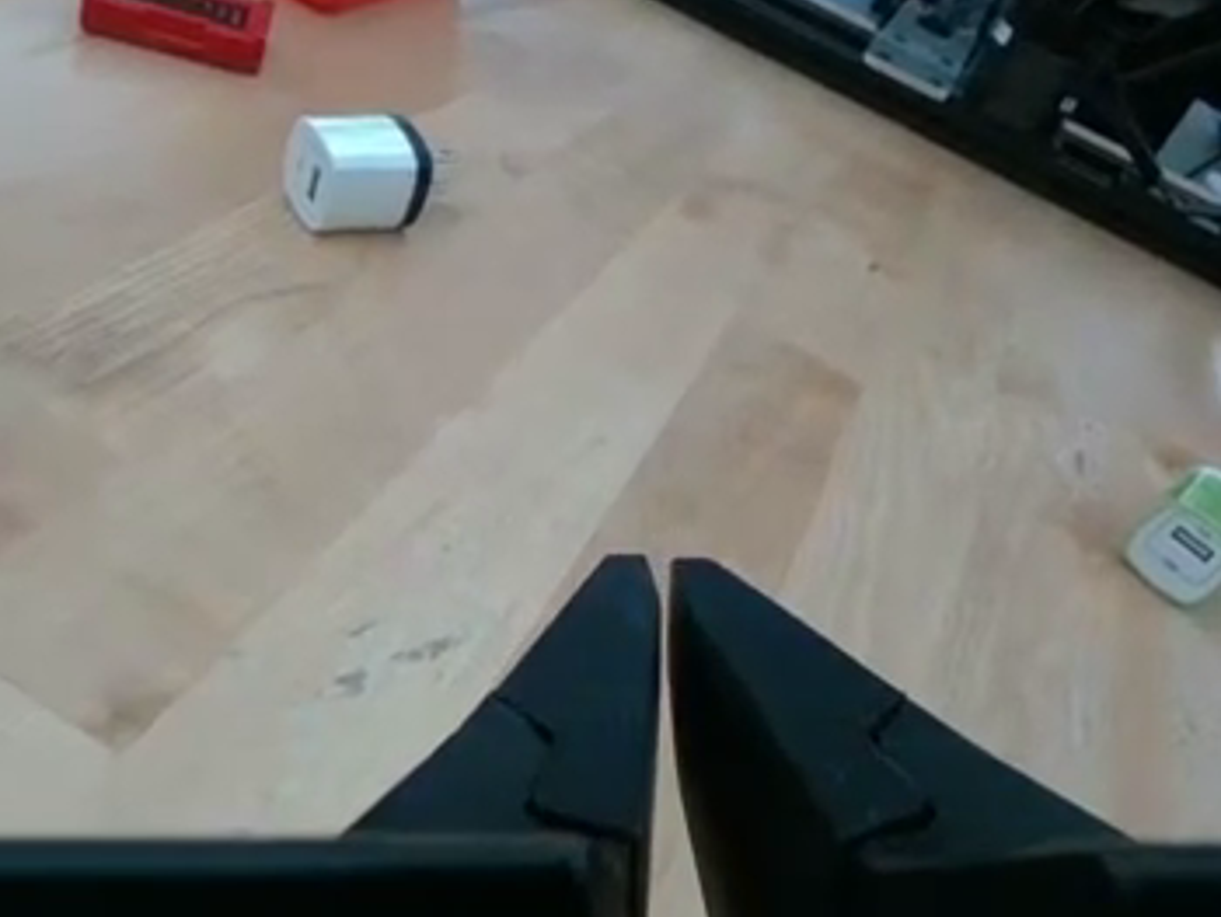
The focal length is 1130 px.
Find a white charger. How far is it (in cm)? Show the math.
Location: (361, 158)
Edge pixels: (284, 174), (434, 174)
Apparent size = 434 - 284 = 150 px
Physical size ≈ 4.4 cm
Distance = focal length * physical size / apparent size = 1130 * 4.4 / 150 = 33.1 cm
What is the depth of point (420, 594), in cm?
24.3
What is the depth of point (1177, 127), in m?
0.900
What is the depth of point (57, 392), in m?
0.252
